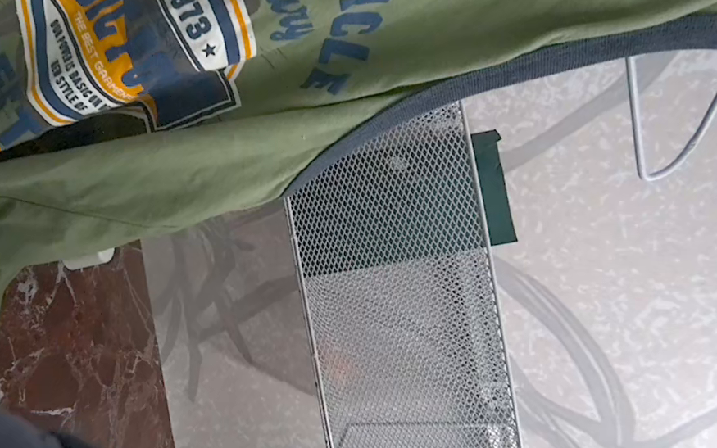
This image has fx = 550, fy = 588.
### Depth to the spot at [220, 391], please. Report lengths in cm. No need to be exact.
About 71 cm

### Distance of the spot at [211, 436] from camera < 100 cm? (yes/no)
Yes

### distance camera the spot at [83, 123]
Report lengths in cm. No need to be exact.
About 31 cm

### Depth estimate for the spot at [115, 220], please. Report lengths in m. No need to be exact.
About 0.32 m

